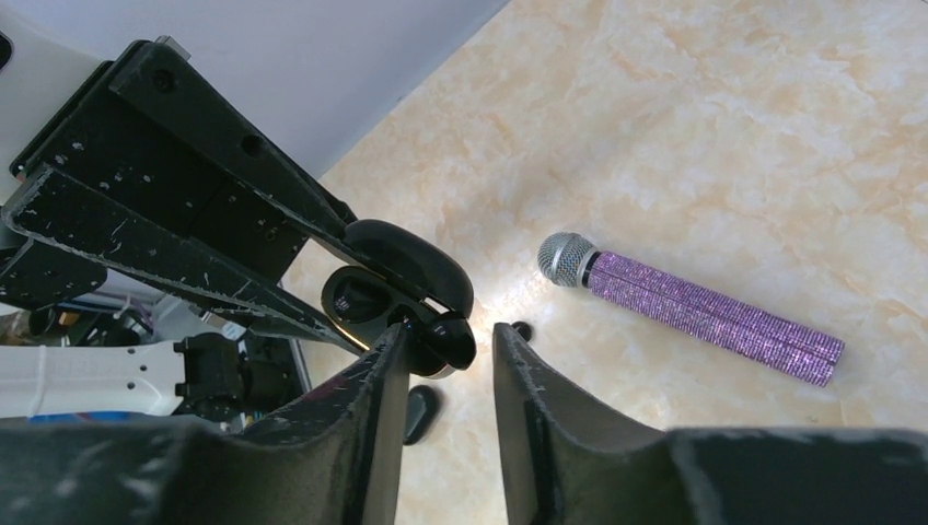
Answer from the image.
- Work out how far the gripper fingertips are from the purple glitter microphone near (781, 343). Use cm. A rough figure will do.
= 30
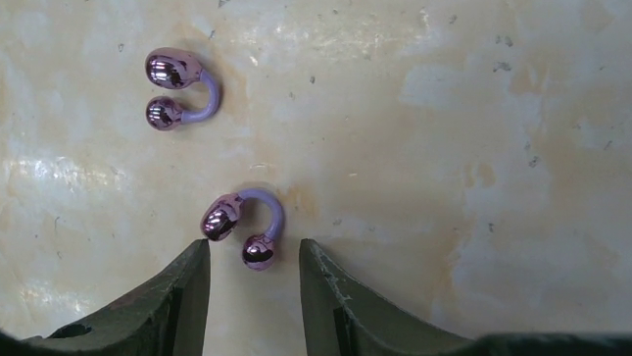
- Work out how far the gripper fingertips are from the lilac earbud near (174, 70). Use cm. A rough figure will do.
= 7
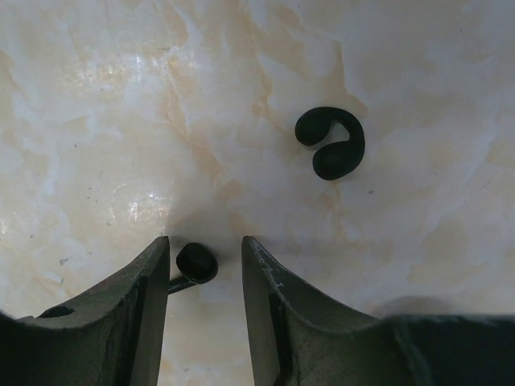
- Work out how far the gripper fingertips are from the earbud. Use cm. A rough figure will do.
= 6
